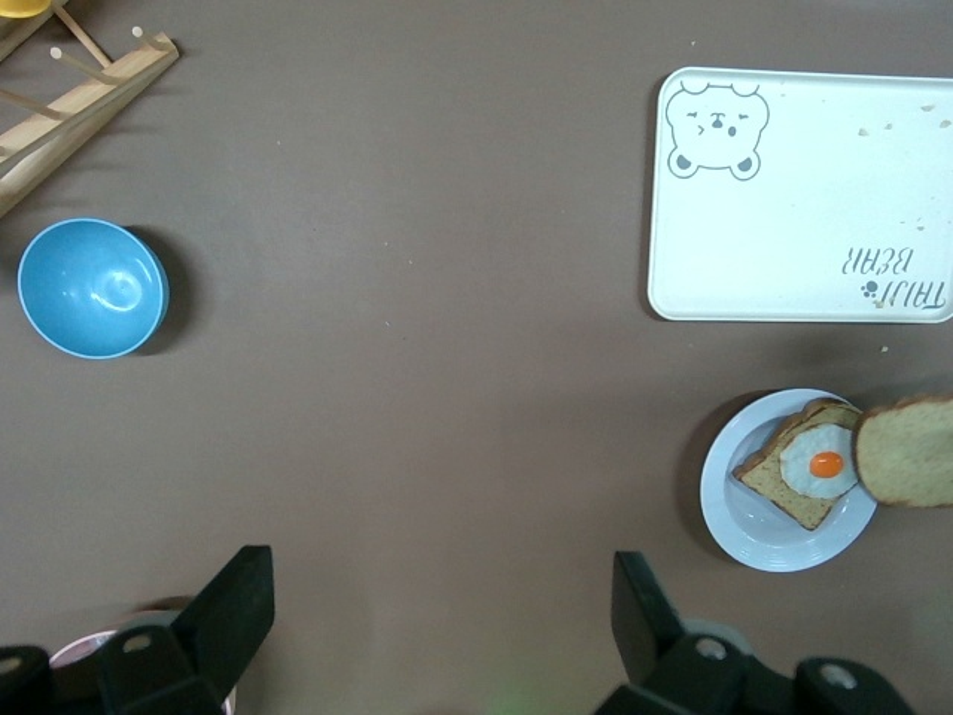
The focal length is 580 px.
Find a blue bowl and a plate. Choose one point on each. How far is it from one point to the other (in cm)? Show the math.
Blue bowl: at (94, 286), depth ~ 58.5 cm
Plate: at (801, 185), depth ~ 63.8 cm
Difference across the image ~ 76.2 cm
Depth difference = 63.8 - 58.5 = 5.3 cm
Straight-line distance = sqrt(difference across the image**2 + depth difference**2) = sqrt(76.2**2 + 5.3**2) = 76.4 cm
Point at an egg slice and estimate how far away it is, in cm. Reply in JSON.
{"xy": [815, 461], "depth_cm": 61.3}
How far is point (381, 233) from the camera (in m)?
0.615
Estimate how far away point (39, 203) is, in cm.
58.5
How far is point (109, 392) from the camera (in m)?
0.618
